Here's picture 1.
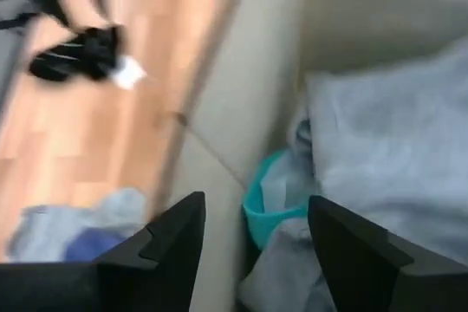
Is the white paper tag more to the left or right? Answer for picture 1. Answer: Left
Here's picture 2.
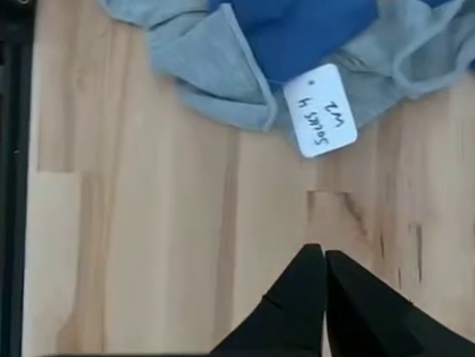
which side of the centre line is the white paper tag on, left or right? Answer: Right
